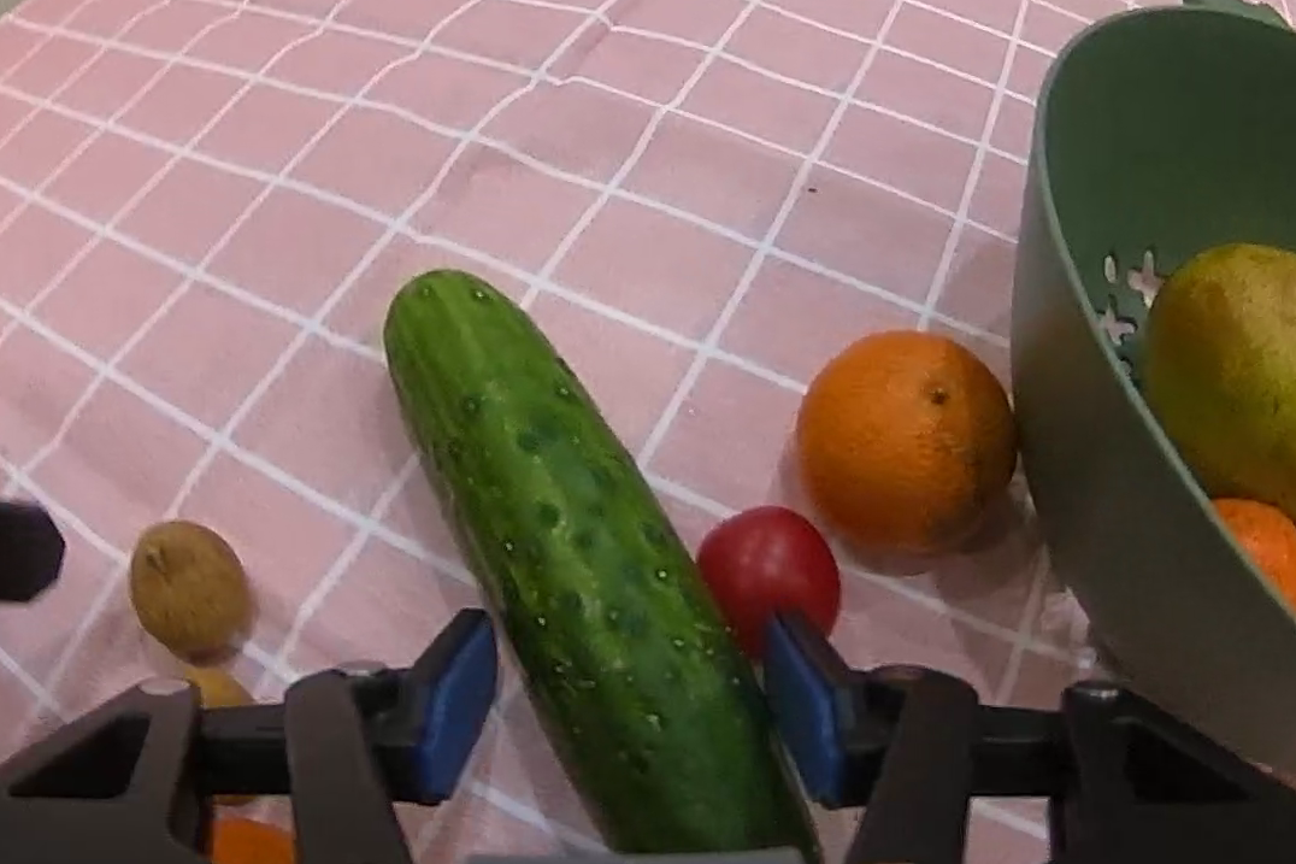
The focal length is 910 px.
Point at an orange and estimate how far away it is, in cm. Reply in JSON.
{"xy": [906, 439], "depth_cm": 16.8}
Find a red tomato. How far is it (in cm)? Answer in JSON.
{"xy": [767, 571], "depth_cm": 16.6}
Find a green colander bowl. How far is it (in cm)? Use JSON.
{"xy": [1237, 125], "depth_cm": 20.1}
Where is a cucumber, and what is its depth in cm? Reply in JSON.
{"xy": [575, 559], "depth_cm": 15.1}
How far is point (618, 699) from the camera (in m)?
0.141
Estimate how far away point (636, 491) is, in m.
0.163
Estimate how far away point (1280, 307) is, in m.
0.157
